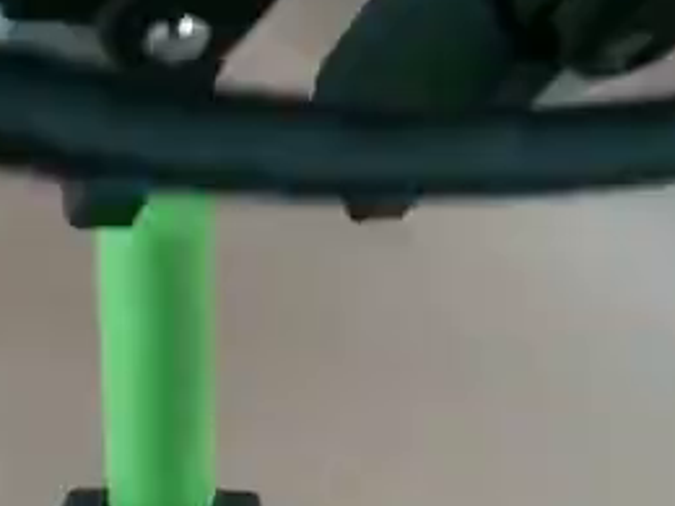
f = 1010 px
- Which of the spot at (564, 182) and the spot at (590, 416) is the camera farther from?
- The spot at (590, 416).
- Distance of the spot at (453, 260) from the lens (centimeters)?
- Approximately 54.7 centimetres.
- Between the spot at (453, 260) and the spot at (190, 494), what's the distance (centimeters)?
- Approximately 42.0 centimetres.
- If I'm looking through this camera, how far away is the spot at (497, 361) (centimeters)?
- Approximately 53.3 centimetres.
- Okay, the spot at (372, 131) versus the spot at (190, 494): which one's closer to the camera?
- The spot at (372, 131).
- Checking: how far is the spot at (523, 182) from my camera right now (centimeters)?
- Approximately 8.1 centimetres.
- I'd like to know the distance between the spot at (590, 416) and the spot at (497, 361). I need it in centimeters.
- Approximately 5.3 centimetres.
